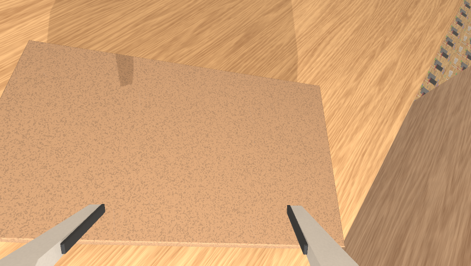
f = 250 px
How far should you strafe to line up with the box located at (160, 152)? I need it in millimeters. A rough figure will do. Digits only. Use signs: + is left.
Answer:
33
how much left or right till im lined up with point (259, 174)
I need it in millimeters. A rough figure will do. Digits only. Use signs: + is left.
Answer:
-39
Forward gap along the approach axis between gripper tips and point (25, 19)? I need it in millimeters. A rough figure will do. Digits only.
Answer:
221
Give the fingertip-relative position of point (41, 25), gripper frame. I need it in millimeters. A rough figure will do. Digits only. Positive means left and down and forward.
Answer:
(221, -131, 221)
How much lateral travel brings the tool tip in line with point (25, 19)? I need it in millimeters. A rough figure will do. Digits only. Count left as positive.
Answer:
240
